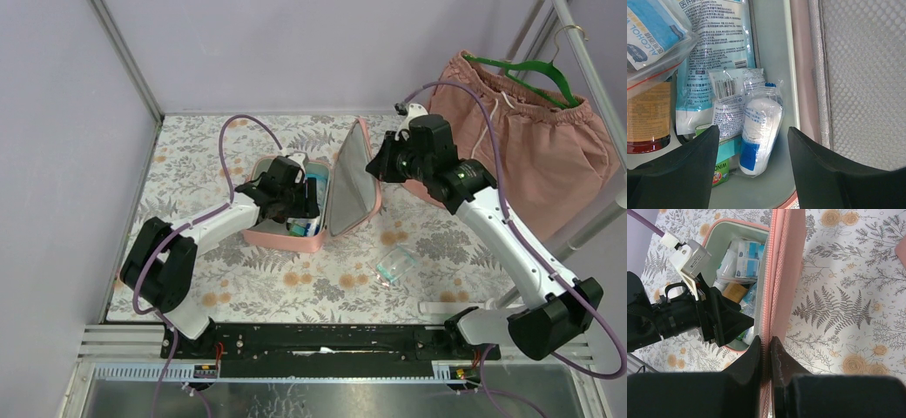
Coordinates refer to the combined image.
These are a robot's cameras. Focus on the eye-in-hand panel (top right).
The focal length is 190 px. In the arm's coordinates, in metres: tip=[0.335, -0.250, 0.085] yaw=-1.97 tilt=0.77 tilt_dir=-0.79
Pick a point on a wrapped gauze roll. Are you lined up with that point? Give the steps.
Wrapped gauze roll: pixel (760, 130)
Going straight down, the gripper lands at: (741, 118)
Offset right in the picture ≈ 0.016 m
Offset up in the picture ≈ -0.010 m
Picture right, in the arm's axes = (cos(yaw), sin(yaw)) = (cos(-1.97), sin(-1.97)) = (-0.389, -0.921)
Picture up, in the arm's axes = (-sin(yaw), cos(yaw)) = (0.921, -0.389)
Move = offset right × picture right + offset up × picture up = 0.016 × (-0.389, -0.921) + (-0.010) × (0.921, -0.389) = (-0.015, -0.011) m
Goal = tip + move = (0.335, -0.250) + (-0.015, -0.011) = (0.320, -0.261) m
Distance to move = √((-0.015)² + (-0.011)²) = 0.019 m
Lined up (within 0.02 m)? 0.019 < 0.02, so yes
